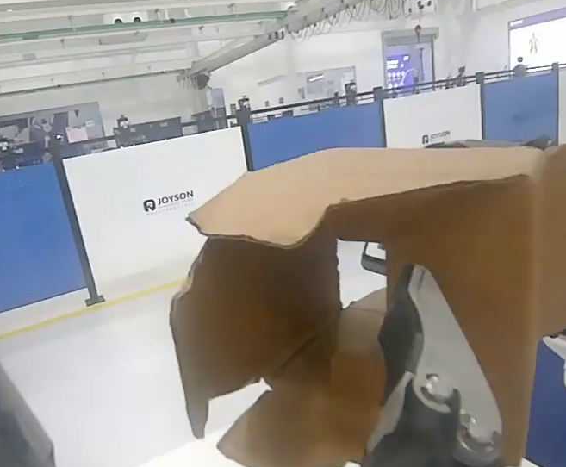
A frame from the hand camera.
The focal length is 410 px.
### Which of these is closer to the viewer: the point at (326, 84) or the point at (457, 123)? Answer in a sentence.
The point at (457, 123) is closest.

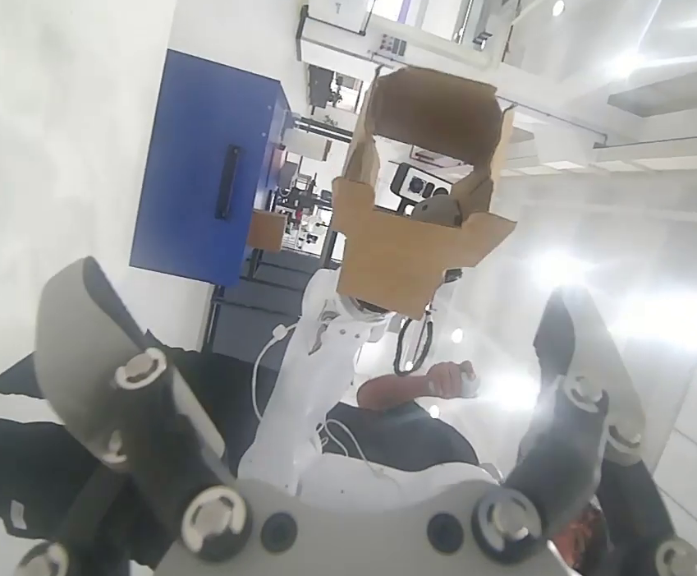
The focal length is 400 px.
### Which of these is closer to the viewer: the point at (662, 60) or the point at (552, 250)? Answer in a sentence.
The point at (662, 60) is closest.

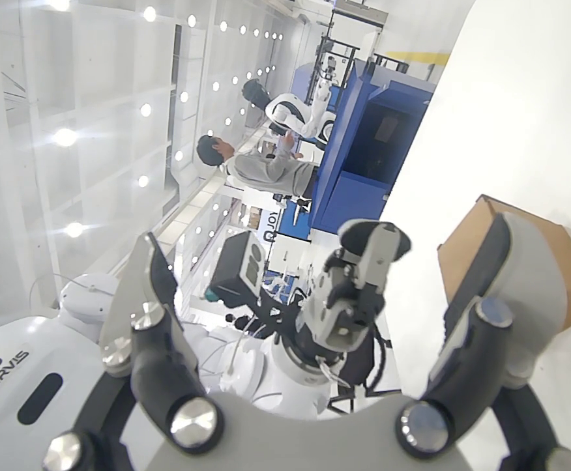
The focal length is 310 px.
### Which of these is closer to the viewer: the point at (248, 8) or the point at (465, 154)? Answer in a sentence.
The point at (465, 154) is closest.

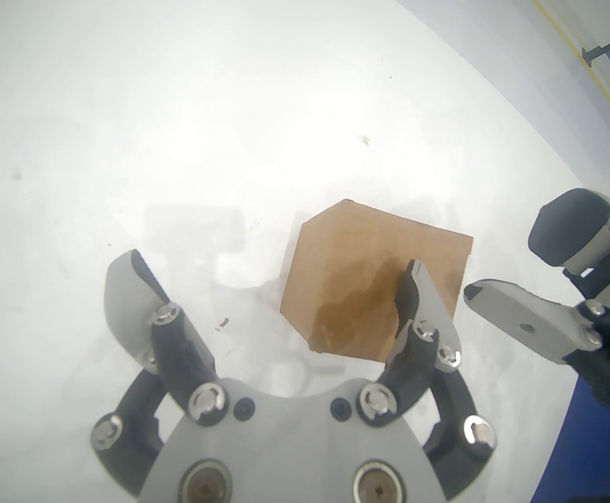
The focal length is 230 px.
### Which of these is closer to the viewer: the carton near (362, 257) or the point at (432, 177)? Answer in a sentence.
The carton near (362, 257) is closest.

